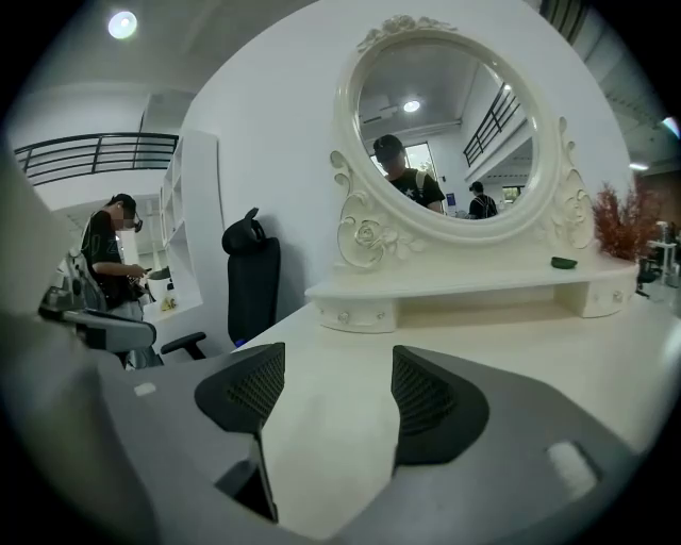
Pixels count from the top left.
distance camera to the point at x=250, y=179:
67.0 cm
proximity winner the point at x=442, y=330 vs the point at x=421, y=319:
The point at x=442, y=330
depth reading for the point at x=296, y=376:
21.5 cm
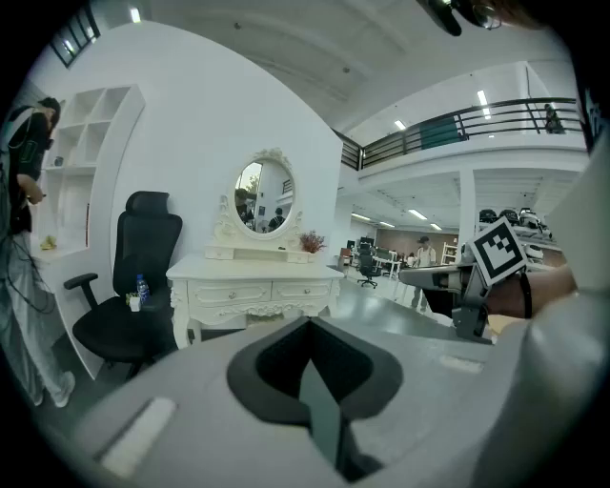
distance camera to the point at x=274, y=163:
100.9 cm
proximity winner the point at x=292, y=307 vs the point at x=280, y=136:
The point at x=292, y=307
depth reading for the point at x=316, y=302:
83.9 cm
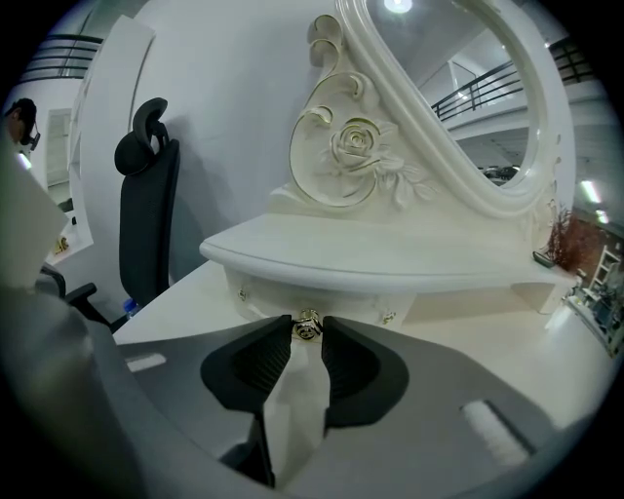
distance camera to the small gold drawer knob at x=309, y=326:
10.4 cm
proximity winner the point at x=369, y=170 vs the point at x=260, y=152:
The point at x=369, y=170
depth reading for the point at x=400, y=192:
16.9 cm
